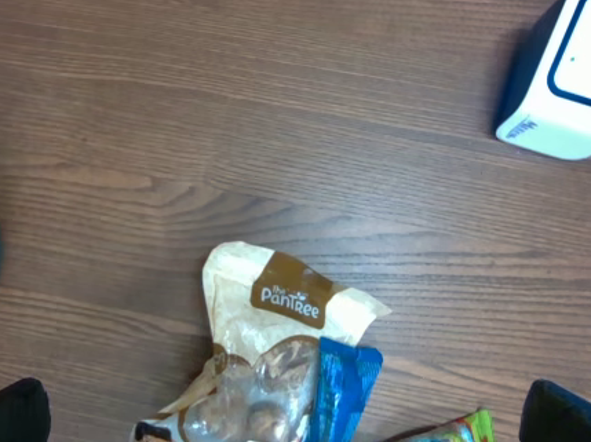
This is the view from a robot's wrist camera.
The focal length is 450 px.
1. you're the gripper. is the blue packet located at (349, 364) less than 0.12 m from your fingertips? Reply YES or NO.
NO
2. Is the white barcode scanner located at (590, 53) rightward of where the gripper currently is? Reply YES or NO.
YES
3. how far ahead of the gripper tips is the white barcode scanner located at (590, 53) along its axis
317 mm.
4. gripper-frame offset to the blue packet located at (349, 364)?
Right 60 mm, down 182 mm, forward 226 mm.
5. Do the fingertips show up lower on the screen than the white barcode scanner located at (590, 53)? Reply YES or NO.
YES.
